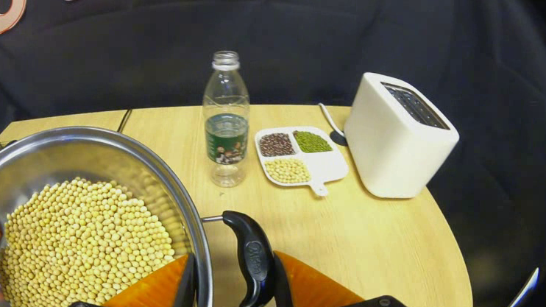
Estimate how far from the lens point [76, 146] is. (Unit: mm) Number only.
171
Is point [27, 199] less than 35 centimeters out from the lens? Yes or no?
Yes.
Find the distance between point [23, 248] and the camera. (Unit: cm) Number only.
11.6
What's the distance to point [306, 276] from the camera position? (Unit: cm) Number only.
11.1
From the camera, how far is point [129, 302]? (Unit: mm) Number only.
72
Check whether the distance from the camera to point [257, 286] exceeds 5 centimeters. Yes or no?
Yes.
